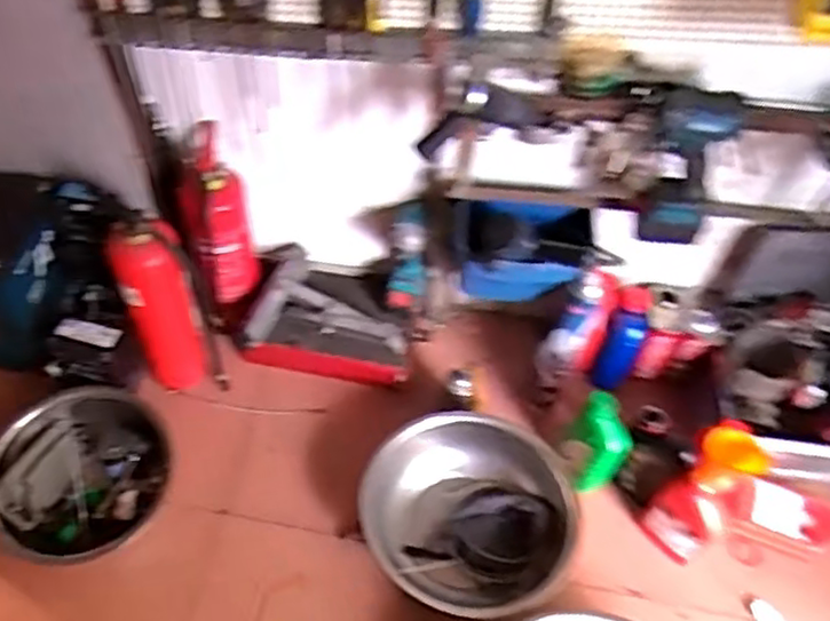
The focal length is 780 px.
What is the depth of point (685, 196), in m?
1.165
